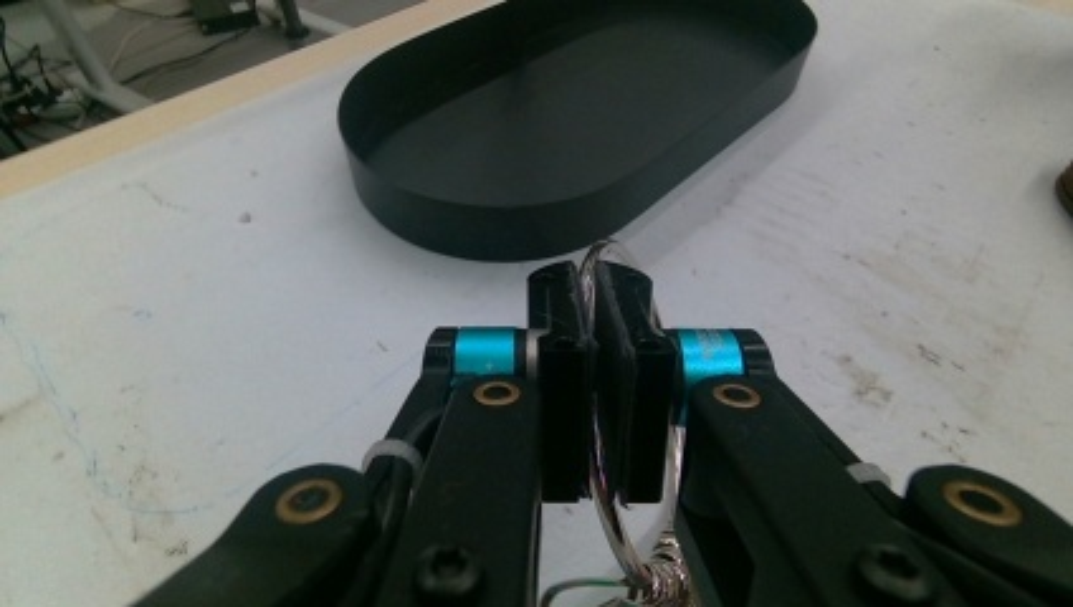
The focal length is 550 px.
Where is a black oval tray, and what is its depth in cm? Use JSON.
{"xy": [530, 120], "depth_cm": 29.6}
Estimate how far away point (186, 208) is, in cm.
25.0
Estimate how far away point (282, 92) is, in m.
0.316
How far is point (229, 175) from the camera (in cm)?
26.5
